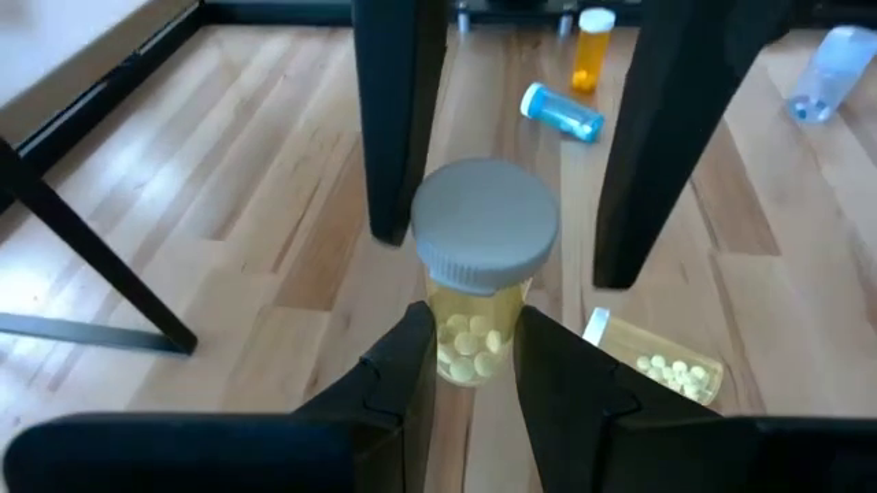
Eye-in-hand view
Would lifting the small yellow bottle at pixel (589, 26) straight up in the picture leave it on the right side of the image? Yes
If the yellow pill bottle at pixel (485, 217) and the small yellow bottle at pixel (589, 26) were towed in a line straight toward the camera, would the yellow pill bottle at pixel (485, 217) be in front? Yes
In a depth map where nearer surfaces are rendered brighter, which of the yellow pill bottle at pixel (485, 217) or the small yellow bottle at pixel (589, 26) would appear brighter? The yellow pill bottle
